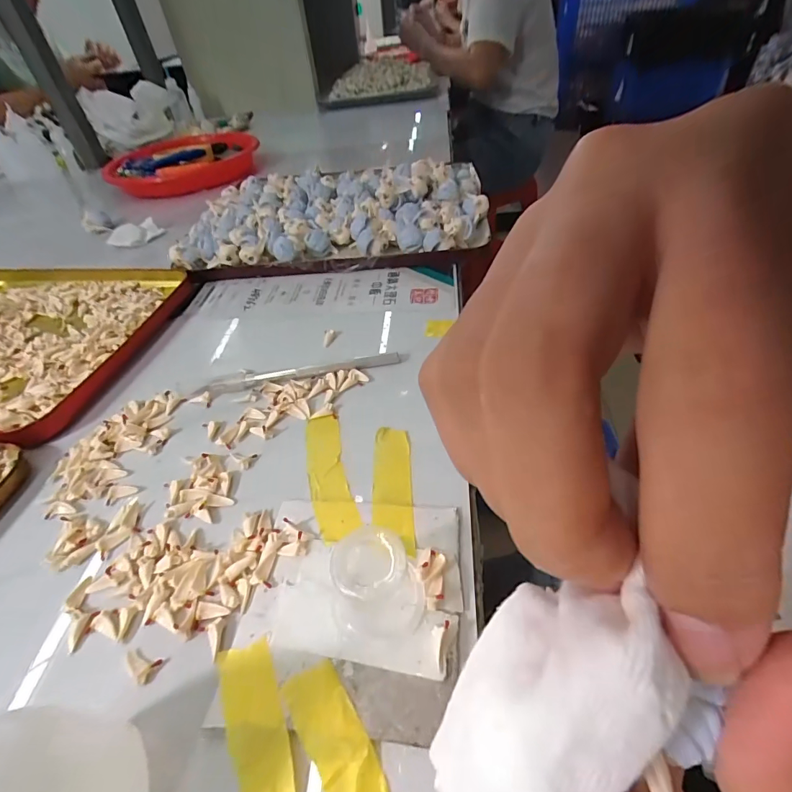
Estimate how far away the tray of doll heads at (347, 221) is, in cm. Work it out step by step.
Edges: (169, 250), (487, 221)
Physical size across the view ≈ 33.4 cm
Size in pixels = √((487 − 169)² + (250 − 221)²) = 319 px
Focal length ≈ 430 px
Distance from the camera = focal length × physical size / size in pixels = 430 × 33.4 / 319 = 45.0 cm
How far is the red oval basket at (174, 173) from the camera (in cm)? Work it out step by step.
Edges: (102, 177), (259, 144)
Physical size across the view ≈ 23.9 cm
Size in pixels = √((259 − 102)² + (177 − 144)²) = 160 px
Distance from the camera = focal length × physical size / size in pixels = 430 × 23.9 / 160 = 64.2 cm
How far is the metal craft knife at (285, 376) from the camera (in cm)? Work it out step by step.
Edges: (192, 392), (407, 356)
Physical size across the view ≈ 14.7 cm
Size in pixels = √((407 − 192)² + (392 − 356)²) = 218 px
Distance from the camera = focal length × physical size / size in pixels = 430 × 14.7 / 218 = 29.0 cm
